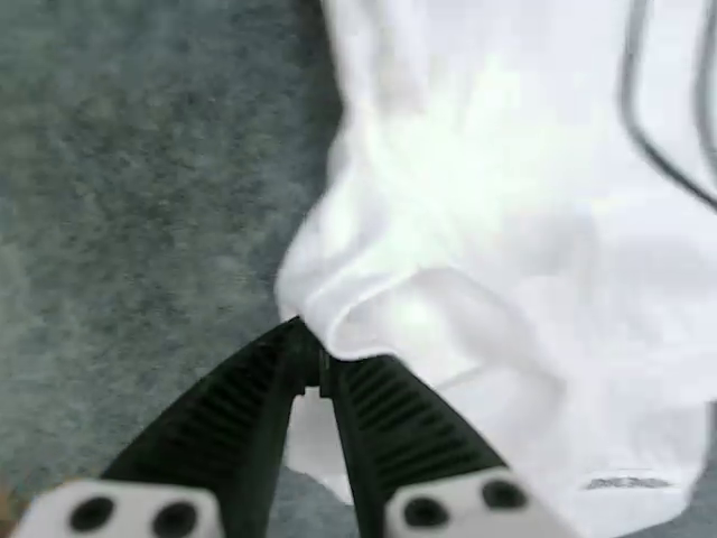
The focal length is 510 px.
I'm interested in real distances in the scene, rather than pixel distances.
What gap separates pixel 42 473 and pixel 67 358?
58 mm

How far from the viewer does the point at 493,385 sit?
16.2 centimetres

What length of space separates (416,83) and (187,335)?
0.11 metres

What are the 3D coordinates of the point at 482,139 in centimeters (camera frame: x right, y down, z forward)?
(3.4, -3.2, 13.3)

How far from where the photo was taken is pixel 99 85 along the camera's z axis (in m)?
0.13

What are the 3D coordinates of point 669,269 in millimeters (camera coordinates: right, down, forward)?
(91, 2, 146)

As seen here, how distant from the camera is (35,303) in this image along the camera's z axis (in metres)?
0.16

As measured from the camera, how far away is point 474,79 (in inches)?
4.96

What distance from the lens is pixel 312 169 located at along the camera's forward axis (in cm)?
14.4

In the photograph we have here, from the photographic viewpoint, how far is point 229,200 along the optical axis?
0.15 m

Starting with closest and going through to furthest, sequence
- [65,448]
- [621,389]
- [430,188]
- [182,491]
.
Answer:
1. [182,491]
2. [430,188]
3. [621,389]
4. [65,448]

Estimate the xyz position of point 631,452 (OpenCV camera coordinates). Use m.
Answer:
(0.093, 0.064, 0.171)

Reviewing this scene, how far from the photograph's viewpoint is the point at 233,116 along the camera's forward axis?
13.7 cm

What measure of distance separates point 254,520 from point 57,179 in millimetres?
110

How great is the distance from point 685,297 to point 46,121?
0.610 ft

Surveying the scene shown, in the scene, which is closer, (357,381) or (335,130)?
(357,381)

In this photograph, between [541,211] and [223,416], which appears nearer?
[223,416]

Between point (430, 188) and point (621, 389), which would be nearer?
point (430, 188)

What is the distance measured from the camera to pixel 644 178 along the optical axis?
138 mm

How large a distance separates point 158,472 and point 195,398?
0.063 feet

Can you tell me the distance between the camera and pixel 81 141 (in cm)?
13.9

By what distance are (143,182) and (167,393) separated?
0.251 feet

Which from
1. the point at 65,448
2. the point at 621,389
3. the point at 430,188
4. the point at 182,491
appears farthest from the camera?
the point at 65,448
